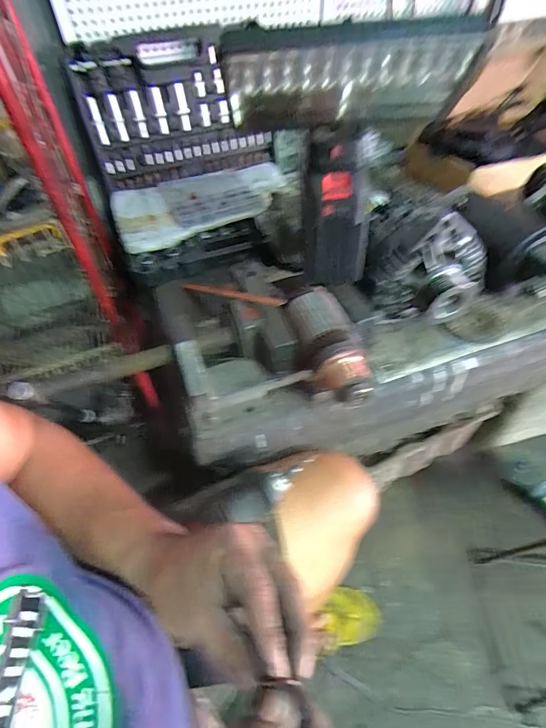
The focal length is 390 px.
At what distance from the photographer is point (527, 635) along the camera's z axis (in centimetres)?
79.5

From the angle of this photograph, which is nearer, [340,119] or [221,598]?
[221,598]

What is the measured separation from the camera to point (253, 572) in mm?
264

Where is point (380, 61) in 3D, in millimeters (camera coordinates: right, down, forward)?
(90, -252, 328)

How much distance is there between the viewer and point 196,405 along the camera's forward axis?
48.5cm

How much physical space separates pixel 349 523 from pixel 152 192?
0.736 metres

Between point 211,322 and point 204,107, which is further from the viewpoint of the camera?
point 204,107

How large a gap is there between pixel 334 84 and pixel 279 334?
251 mm

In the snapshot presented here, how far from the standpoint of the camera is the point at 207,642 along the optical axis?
26.6 centimetres

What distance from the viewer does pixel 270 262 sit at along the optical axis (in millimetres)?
707

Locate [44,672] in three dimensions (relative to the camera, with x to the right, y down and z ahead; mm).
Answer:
(-153, 207, 264)

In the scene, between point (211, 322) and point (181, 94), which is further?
point (181, 94)

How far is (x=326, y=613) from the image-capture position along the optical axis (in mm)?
811

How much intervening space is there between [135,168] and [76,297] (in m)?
0.382

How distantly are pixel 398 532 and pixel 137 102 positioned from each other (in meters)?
1.071

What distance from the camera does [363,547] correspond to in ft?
3.012

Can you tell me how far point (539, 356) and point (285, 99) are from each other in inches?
20.51

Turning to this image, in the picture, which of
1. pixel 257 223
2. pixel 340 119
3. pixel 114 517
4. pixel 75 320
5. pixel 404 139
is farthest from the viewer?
pixel 75 320

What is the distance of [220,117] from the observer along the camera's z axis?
80.6 centimetres

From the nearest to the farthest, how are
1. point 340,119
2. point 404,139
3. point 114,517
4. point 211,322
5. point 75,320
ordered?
point 114,517 → point 340,119 → point 211,322 → point 404,139 → point 75,320

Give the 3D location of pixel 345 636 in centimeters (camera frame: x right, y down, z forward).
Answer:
(14.5, 54.1, 78.3)

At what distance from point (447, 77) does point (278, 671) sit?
0.478 metres

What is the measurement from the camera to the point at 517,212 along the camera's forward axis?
694 mm
